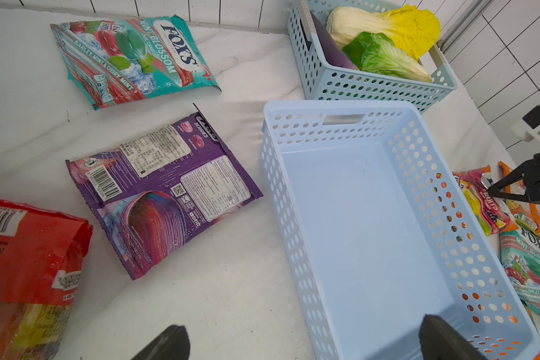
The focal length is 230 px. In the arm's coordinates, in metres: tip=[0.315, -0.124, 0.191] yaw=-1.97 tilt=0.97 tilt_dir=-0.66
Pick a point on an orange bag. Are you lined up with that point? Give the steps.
Orange bag: pixel (19, 246)
Going straight down, the gripper lands at: (234, 326)
Gap right in the picture ≈ -0.167 m
Gap up in the picture ≈ 0.051 m
Picture right, in the arm's axes = (cos(yaw), sin(yaw)) = (cos(-1.97), sin(-1.97)) = (-0.389, -0.921)
Picture up, in the arm's axes = (-sin(yaw), cos(yaw)) = (0.921, -0.389)
Move = gap right × picture right + gap up × picture up = -0.167 × (-0.389, -0.921) + 0.051 × (0.921, -0.389) = (0.112, 0.134) m
Target = tip + move = (0.315, -0.124) + (0.112, 0.134) = (0.427, 0.010) m
Distance to move = √(0.112² + 0.134²) = 0.175 m
Lined up (within 0.02 m)? 0.175 ≥ 0.02, so no
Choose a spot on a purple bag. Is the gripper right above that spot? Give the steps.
Purple bag: pixel (159, 188)
Going straight down, the gripper lands at: (234, 326)
Gap right in the picture ≈ -0.093 m
Gap up in the picture ≈ 0.123 m
Picture right, in the arm's axes = (cos(yaw), sin(yaw)) = (cos(-1.97), sin(-1.97)) = (-0.389, -0.921)
Picture up, in the arm's axes = (-sin(yaw), cos(yaw)) = (0.921, -0.389)
Move = gap right × picture right + gap up × picture up = -0.093 × (-0.389, -0.921) + 0.123 × (0.921, -0.389) = (0.149, 0.038) m
Target = tip + move = (0.315, -0.124) + (0.149, 0.038) = (0.464, -0.086) m
Distance to move = √(0.149² + 0.038²) = 0.154 m
Lined up (within 0.02 m)? 0.154 ≥ 0.02, so no
